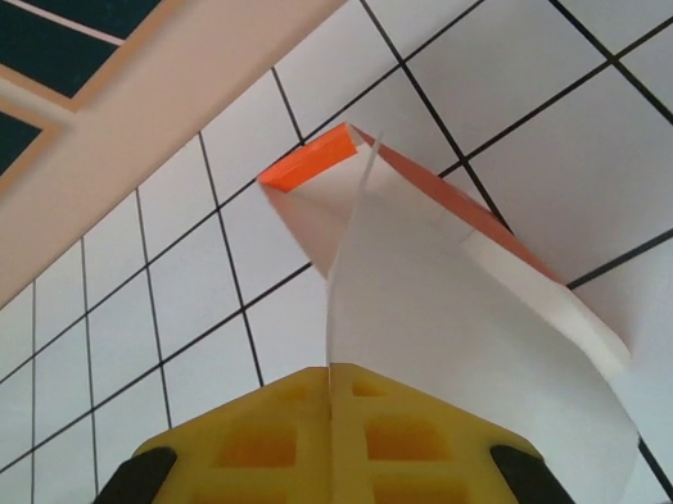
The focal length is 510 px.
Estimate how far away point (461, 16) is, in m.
0.360
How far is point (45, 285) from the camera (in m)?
0.592
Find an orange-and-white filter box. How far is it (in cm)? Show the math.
Pixel: (316, 160)
Opposite edges: (268, 199), (629, 417)
Apparent size = √((629 - 268)² + (417 - 199)²) = 422 px
Actual size ≈ 19.0 cm
Distance from the camera = focal length × actual size / apparent size = 510 × 19.0 / 422 = 23.0 cm
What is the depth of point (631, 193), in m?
0.260
